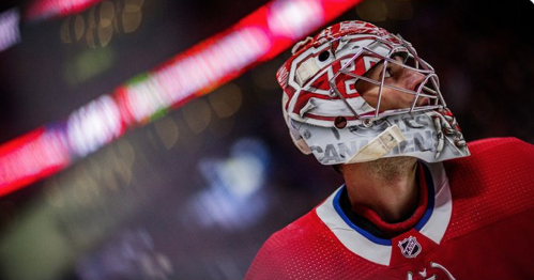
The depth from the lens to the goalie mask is 144 cm.
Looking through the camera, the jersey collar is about 144 cm away.
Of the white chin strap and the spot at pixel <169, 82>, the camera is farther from the spot at pixel <169, 82>.
